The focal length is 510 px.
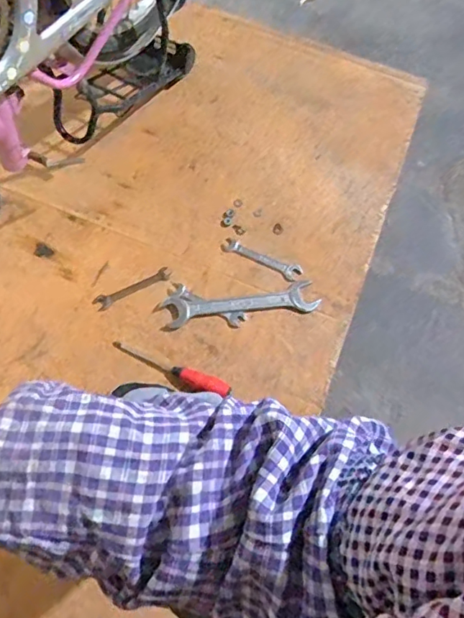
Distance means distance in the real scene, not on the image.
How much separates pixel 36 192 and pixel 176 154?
283mm

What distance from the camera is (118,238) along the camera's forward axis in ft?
3.240

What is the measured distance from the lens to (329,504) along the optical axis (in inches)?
11.82

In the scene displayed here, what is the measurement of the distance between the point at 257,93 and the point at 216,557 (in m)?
0.966

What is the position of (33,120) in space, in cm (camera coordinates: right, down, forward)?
(-42.6, -40.7, 110.0)

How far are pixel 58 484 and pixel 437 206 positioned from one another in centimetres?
94.5

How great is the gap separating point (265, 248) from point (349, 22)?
25.79 inches

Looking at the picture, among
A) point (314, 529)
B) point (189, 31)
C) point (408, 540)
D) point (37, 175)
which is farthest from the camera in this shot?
point (189, 31)

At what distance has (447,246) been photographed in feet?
3.423

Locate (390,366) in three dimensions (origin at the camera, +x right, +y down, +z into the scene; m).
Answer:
(0.297, 0.106, 0.963)

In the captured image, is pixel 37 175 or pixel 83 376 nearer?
pixel 83 376

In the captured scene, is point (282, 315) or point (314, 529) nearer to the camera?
point (314, 529)

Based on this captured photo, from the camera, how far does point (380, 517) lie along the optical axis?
26.9cm

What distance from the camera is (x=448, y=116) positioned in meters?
1.116

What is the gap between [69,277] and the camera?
95.9 cm

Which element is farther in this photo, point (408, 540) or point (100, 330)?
point (100, 330)

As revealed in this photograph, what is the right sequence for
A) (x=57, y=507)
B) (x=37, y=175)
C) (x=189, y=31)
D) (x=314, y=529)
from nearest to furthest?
(x=314, y=529) < (x=57, y=507) < (x=37, y=175) < (x=189, y=31)

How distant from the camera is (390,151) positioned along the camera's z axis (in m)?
1.081

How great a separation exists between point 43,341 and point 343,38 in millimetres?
981

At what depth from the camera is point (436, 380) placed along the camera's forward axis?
0.955 metres

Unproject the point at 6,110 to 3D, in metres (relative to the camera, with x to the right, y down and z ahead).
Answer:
(-0.326, -0.290, 0.743)

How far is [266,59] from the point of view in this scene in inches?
42.90

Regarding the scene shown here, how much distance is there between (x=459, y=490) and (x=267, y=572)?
0.121 metres
